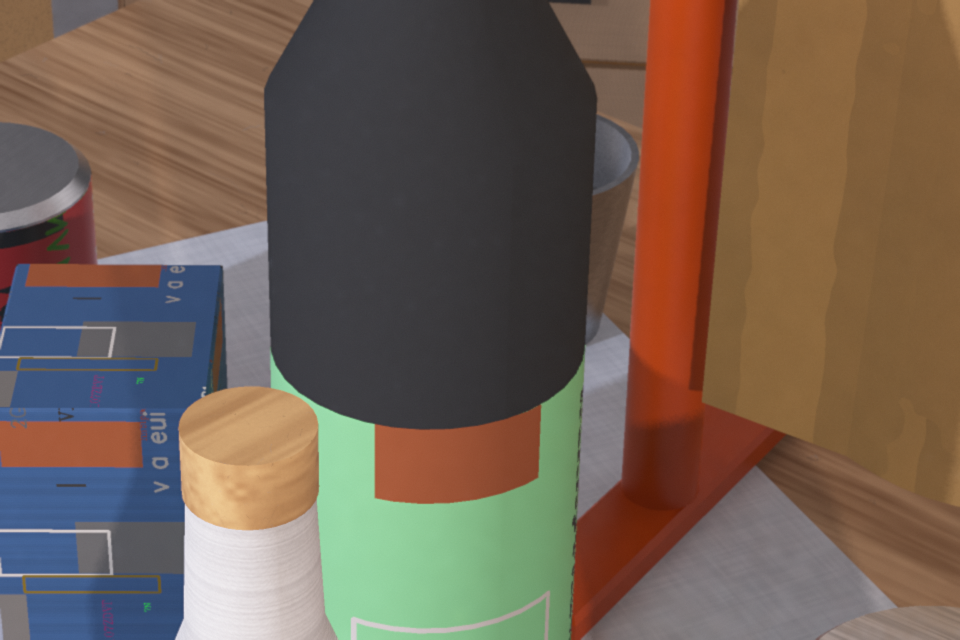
(1) What's the distance to the surface at 751,77 from the camera position? Reply in plain English.
Solution: The camera is 80.5 cm from the surface at 751,77.
(2) Is the camera closer to the surface at 182,382 than to the surface at 44,154? Answer yes or no.
Solution: Yes.
(3) Verify: the surface at 7,176 has smaller depth from the camera than the surface at 893,31. Answer yes or no.
Solution: No.
(4) closer to camera: the surface at 304,597 or the surface at 559,472? Reply in plain English.
Solution: Looks like the surface at 304,597.
(5) What is the distance between the surface at 7,176 and the surface at 44,154, measured point to point? Reply in plain English.
Solution: Approximately 1.9 cm.
